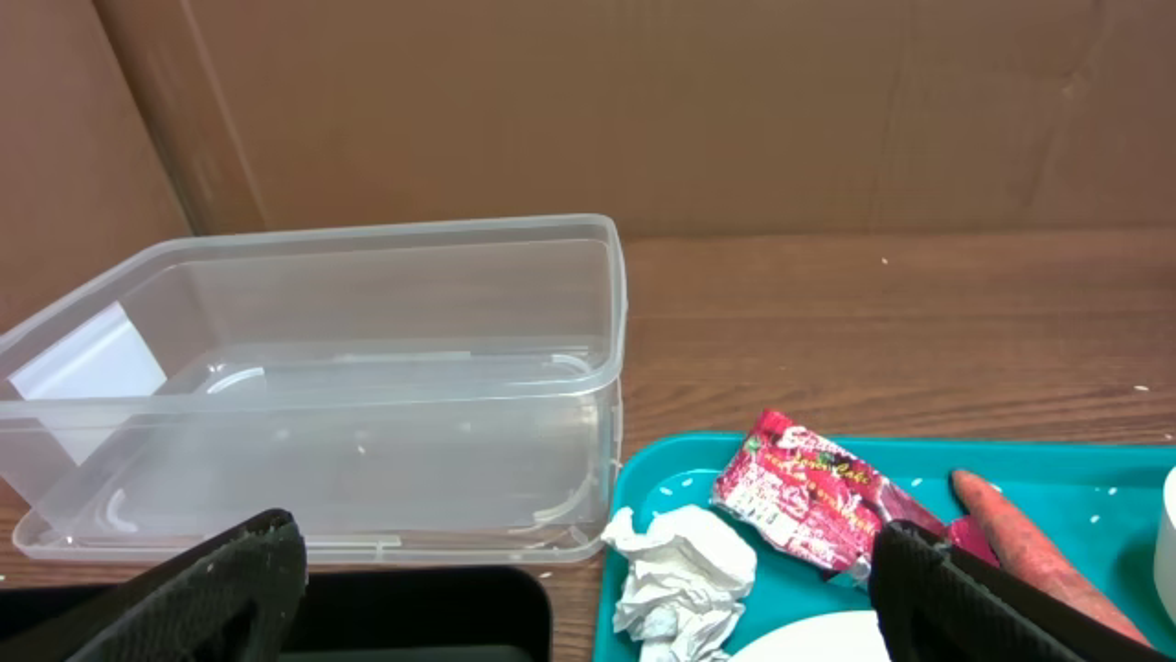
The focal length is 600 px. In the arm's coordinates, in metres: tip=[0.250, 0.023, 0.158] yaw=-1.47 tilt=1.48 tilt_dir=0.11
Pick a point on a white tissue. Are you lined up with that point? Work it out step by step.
White tissue: at (691, 559)
Spot straight below the gripper: below the image
Error right in the image ≈ 0.036 m
Error up in the image ≈ 0.097 m
Image right, in the arm's axes = (cos(yaw), sin(yaw)) = (cos(-1.47), sin(-1.47)) = (0.101, -0.995)
Image up, in the arm's axes = (-sin(yaw), cos(yaw)) = (0.995, 0.101)
Move = error right × image right + error up × image up = 0.036 × (0.101, -0.995) + 0.097 × (0.995, 0.101) = (0.100, -0.026) m
Target = tip + move = (0.250, 0.023) + (0.100, -0.026) = (0.350, -0.003) m
Length of the move = √(0.100² + (-0.026)²) = 0.103 m
Lined up (within 0.02 m)? 0.103 ≥ 0.02, so no
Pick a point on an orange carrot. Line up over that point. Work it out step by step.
Orange carrot: at (1031, 558)
Spot straight below the gripper: below the image
Error right in the image ≈ 0.179 m
Error up in the image ≈ 0.100 m
Image right, in the arm's axes = (cos(yaw), sin(yaw)) = (cos(-1.47), sin(-1.47)) = (0.101, -0.995)
Image up, in the arm's axes = (-sin(yaw), cos(yaw)) = (0.995, 0.101)
Move = error right × image right + error up × image up = 0.179 × (0.101, -0.995) + 0.100 × (0.995, 0.101) = (0.118, -0.168) m
Target = tip + move = (0.250, 0.023) + (0.118, -0.168) = (0.368, -0.145) m
Length of the move = √(0.118² + (-0.168)²) = 0.205 m
Lined up before the move (within 0.02 m)? 0.205 ≥ 0.02, so no
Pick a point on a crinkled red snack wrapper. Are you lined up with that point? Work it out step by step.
Crinkled red snack wrapper: at (798, 486)
Spot straight below the gripper: below the image
Error right in the image ≈ 0.095 m
Error up in the image ≈ 0.146 m
Image right, in the arm's axes = (cos(yaw), sin(yaw)) = (cos(-1.47), sin(-1.47)) = (0.101, -0.995)
Image up, in the arm's axes = (-sin(yaw), cos(yaw)) = (0.995, 0.101)
Move = error right × image right + error up × image up = 0.095 × (0.101, -0.995) + 0.146 × (0.995, 0.101) = (0.155, -0.080) m
Target = tip + move = (0.250, 0.023) + (0.155, -0.080) = (0.405, -0.057) m
Length of the move = √(0.155² + (-0.080)²) = 0.174 m
Lined up (within 0.02 m)? 0.174 ≥ 0.02, so no
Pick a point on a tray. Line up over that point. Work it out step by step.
Tray: at (1085, 488)
Spot straight below the gripper: below the image
Error right in the image ≈ 0.246 m
Error up in the image ≈ 0.154 m
Image right, in the arm's axes = (cos(yaw), sin(yaw)) = (cos(-1.47), sin(-1.47)) = (0.101, -0.995)
Image up, in the arm's axes = (-sin(yaw), cos(yaw)) = (0.995, 0.101)
Move = error right × image right + error up × image up = 0.246 × (0.101, -0.995) + 0.154 × (0.995, 0.101) = (0.178, -0.229) m
Target = tip + move = (0.250, 0.023) + (0.178, -0.229) = (0.428, -0.206) m
Length of the move = √(0.178² + (-0.229)²) = 0.290 m
Lined up before the move (within 0.02 m)? 0.290 ≥ 0.02, so no
